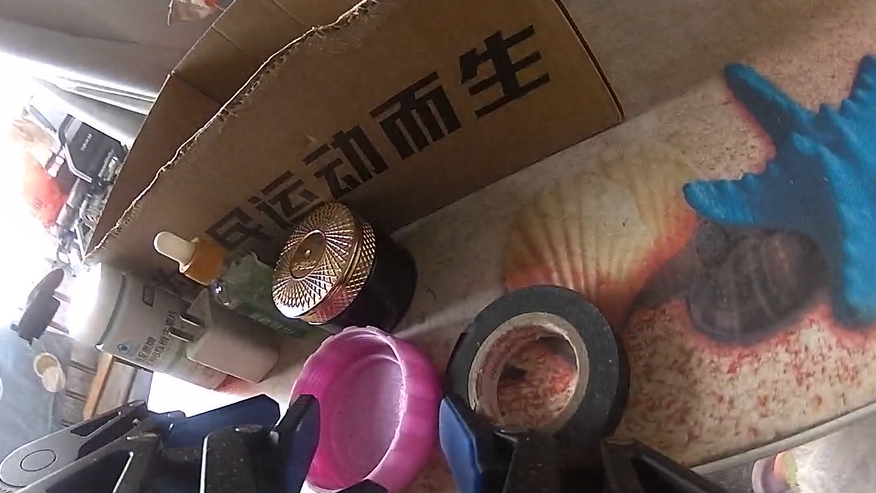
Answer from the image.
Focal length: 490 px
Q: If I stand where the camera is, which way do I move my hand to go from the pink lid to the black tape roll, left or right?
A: Right.
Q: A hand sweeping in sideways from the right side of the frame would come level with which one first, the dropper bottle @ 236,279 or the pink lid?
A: The pink lid.
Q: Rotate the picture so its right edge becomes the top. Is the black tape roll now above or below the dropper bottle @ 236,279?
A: Above.
